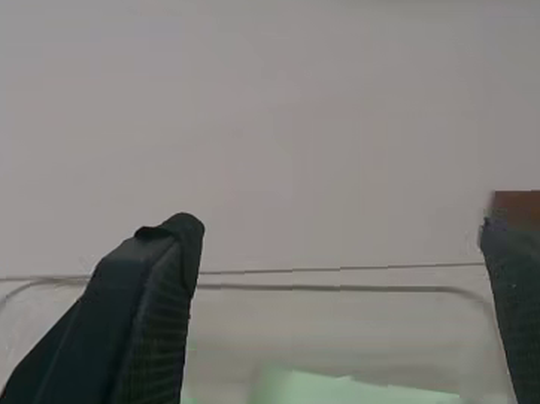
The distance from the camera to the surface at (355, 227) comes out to 27.8 cm.
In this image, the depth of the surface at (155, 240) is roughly 9.0 cm.
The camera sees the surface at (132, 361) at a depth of 6.6 cm.
